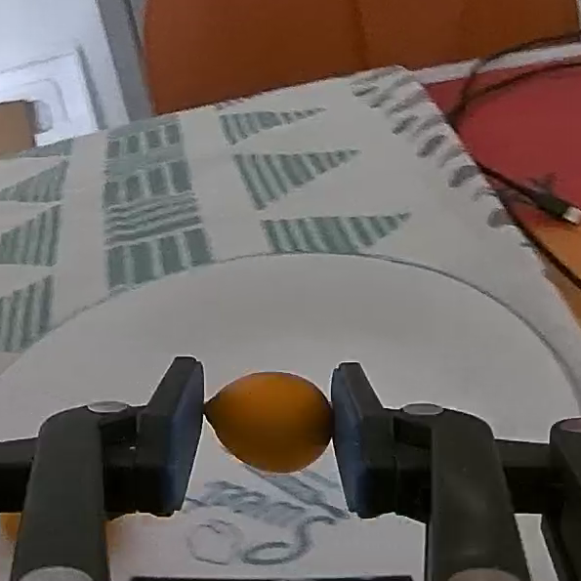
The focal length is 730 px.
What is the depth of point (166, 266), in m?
0.376
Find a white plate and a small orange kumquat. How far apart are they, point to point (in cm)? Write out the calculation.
White plate: at (349, 309), depth ≈ 27.2 cm
Small orange kumquat: at (270, 421), depth ≈ 12.0 cm
Gap in the image plane ≈ 2.9 cm
Depth gap = 27.2 − 12.0 = 15.2 cm
Straight-line distance = √(gap in the image plane² + depth gap²) = √(2.9² + 15.2²) = 15.5 cm
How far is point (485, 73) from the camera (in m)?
0.538
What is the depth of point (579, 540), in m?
0.069
